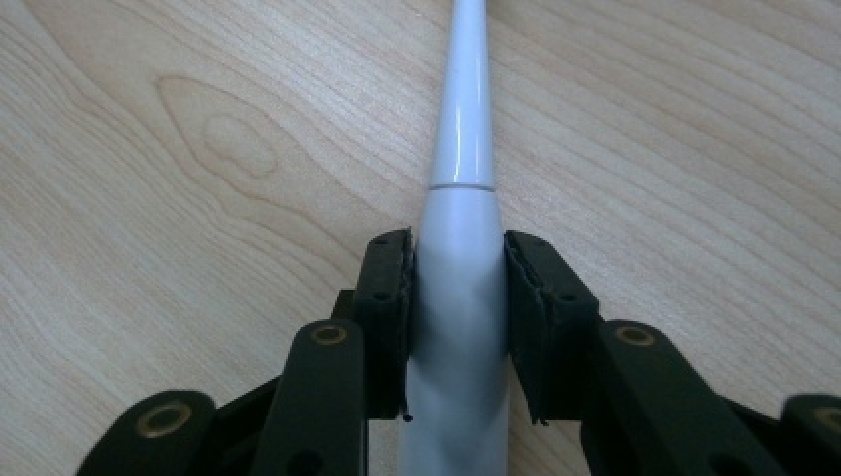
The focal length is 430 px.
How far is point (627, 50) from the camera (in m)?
0.113
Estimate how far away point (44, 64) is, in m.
0.127
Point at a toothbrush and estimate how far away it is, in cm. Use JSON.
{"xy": [457, 288], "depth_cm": 8.2}
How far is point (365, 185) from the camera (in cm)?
11.7
